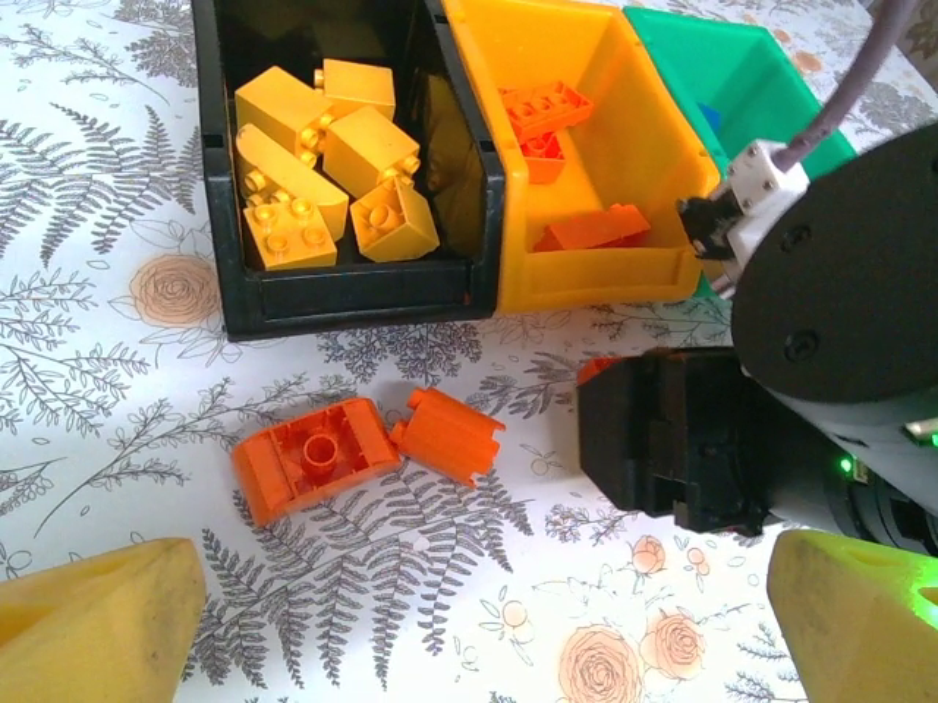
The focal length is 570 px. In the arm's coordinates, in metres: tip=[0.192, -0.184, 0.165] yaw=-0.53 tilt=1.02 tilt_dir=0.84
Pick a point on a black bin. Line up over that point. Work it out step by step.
Black bin: at (353, 302)
Where the gripper would land: (362, 634)
Gap right in the picture ≈ -0.020 m
Gap up in the picture ≈ 0.126 m
Picture right, in the arm's axes = (cos(yaw), sin(yaw)) = (cos(-0.53), sin(-0.53)) = (0.863, -0.506)
Picture up, in the arm's axes = (-sin(yaw), cos(yaw)) = (0.506, 0.863)
Move = gap right * picture right + gap up * picture up = -0.020 * (0.863, -0.506) + 0.126 * (0.506, 0.863) = (0.046, 0.119) m
Goal = tip + move = (0.192, -0.184) + (0.046, 0.119) = (0.238, -0.065) m
Distance to move = sqrt(0.046^2 + 0.119^2) = 0.128 m
Lined up already (within 0.02 m)? 0.128 >= 0.02, so no
